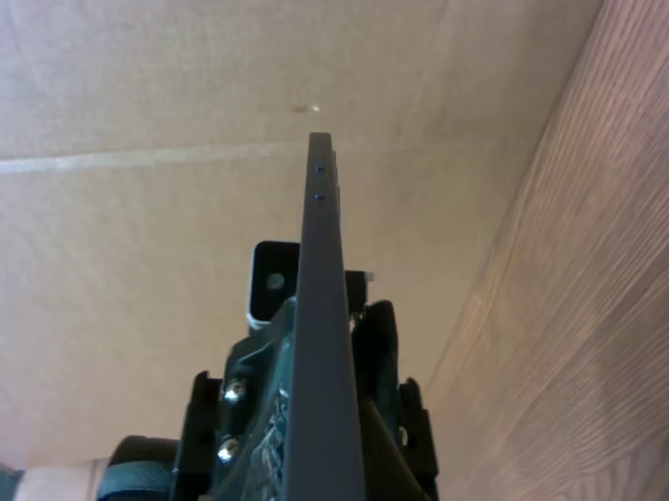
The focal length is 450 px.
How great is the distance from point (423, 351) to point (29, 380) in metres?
0.575

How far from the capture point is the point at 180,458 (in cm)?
16.9

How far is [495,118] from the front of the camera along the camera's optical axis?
41.0 cm

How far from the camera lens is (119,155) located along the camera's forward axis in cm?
38.8

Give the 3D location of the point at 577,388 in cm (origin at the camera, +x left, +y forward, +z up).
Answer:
(-23.0, 42.5, -13.1)

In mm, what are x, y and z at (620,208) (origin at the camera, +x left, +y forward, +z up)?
(-222, 348, 33)

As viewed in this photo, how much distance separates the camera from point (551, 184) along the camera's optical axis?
0.426 m

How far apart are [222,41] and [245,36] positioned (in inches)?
0.69

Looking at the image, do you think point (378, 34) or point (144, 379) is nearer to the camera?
point (378, 34)

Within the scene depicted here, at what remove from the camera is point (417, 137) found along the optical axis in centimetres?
41.2

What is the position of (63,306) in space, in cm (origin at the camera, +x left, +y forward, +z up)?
(31.6, 52.6, -6.6)

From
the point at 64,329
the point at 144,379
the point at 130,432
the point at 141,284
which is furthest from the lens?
the point at 130,432

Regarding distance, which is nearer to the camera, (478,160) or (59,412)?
(478,160)

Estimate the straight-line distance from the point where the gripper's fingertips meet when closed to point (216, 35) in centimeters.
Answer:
30.6

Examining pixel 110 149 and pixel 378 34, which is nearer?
pixel 378 34

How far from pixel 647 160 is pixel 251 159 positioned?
30.9 centimetres

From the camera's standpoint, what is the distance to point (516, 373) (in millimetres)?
531

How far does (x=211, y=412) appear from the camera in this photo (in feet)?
0.608

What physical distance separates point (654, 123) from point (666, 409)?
0.684 ft

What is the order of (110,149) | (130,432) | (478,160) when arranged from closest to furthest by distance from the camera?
(110,149) → (478,160) → (130,432)

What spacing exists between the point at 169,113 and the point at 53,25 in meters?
0.093

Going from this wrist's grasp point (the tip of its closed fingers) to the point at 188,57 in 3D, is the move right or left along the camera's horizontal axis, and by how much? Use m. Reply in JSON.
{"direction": "left", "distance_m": 0.107}

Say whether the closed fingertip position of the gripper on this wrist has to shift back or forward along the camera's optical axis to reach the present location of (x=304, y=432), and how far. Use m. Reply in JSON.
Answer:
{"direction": "back", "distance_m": 0.031}

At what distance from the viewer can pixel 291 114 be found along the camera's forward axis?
375mm

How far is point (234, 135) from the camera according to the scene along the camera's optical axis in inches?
15.11

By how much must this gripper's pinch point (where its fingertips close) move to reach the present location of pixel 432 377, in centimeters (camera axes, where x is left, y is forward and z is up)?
(-17.5, 70.8, -19.2)

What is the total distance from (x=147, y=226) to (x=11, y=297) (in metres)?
0.199
